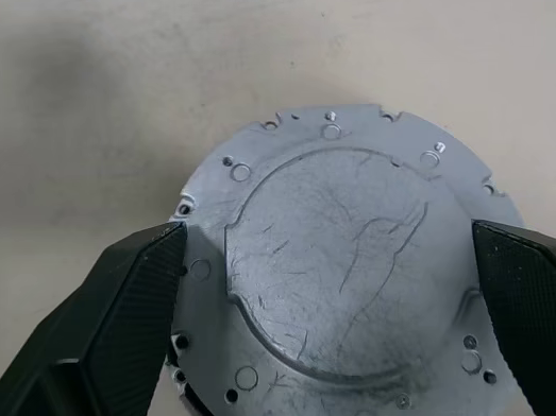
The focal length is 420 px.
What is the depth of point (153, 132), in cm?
15.9
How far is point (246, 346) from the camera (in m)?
0.09
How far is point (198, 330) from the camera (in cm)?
8.8
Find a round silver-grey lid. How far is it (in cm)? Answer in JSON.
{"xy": [332, 321], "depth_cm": 8.7}
